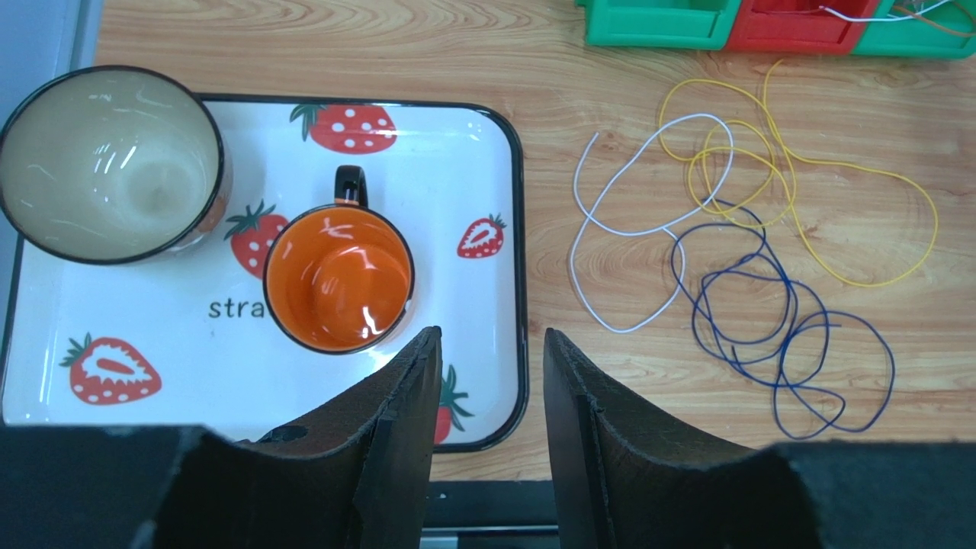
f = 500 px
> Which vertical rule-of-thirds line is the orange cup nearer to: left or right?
Left
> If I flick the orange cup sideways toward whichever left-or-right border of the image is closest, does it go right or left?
Left
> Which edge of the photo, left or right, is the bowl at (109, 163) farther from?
Right
